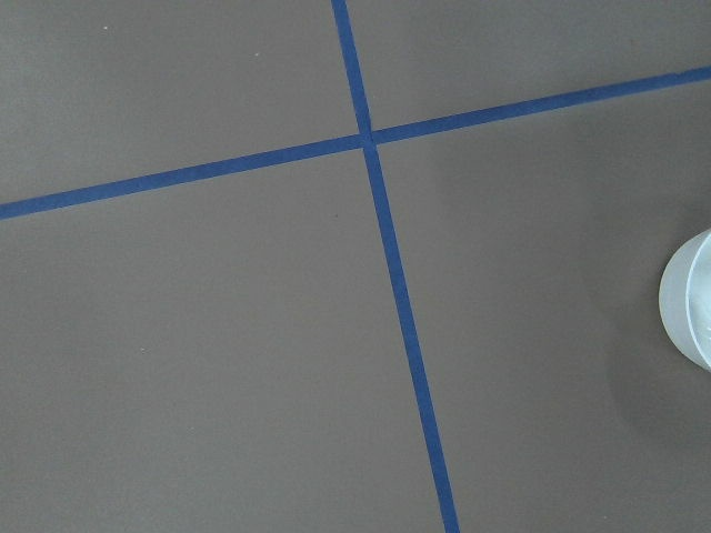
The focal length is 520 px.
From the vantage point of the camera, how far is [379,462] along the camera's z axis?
14.00 inches

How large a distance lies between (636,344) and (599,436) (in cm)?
7.2

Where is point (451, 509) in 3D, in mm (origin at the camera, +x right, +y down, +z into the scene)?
(67, 167, 357)

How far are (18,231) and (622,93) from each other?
17.48 inches

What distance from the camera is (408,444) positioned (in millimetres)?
358

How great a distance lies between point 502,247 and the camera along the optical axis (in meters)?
0.373

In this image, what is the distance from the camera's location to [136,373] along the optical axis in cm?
34.8

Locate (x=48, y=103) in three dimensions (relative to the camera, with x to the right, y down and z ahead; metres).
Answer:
(-0.212, -0.114, 0.355)

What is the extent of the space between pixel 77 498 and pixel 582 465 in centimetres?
34.7

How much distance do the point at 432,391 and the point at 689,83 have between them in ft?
1.001

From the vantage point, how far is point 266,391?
1.159 feet

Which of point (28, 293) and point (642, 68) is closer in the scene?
point (28, 293)

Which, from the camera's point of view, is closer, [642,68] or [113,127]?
[113,127]

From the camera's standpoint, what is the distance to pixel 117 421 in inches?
13.57

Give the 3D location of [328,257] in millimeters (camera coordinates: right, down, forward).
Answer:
(-19, -8, 363)

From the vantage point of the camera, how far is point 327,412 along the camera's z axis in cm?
35.5

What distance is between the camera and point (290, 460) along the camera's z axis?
351 mm

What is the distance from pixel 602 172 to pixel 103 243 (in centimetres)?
36.0

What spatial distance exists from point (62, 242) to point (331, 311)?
0.189m

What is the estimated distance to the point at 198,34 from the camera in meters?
0.366
